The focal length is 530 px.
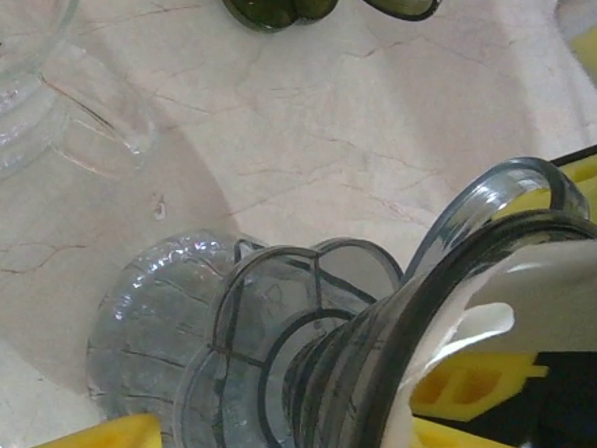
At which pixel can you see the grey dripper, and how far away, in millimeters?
(284, 389), 149 millimeters

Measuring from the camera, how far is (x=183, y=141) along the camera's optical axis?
0.804 ft

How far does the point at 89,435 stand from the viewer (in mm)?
77

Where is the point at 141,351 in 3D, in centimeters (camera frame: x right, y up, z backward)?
(-6.8, -5.5, -22.3)

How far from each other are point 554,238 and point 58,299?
0.18m

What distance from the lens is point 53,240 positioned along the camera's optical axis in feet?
0.69

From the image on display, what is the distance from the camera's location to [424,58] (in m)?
0.34

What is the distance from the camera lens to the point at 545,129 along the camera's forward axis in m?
0.42

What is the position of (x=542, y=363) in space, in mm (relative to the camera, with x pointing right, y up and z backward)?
(48, -28, -106)

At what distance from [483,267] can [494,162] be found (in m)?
0.31

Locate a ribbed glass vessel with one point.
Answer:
(129, 322)

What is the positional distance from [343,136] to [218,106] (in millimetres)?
78

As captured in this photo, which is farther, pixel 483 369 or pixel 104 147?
pixel 104 147

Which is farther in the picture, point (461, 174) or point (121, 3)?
point (461, 174)

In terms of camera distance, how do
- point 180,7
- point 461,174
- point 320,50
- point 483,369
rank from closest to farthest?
1. point 483,369
2. point 180,7
3. point 320,50
4. point 461,174

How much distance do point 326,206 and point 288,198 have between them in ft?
0.08

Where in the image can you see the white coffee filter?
(553, 302)

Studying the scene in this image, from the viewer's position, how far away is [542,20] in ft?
1.37

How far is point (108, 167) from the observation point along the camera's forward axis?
0.22m

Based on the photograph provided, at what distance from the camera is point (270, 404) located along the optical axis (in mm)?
150
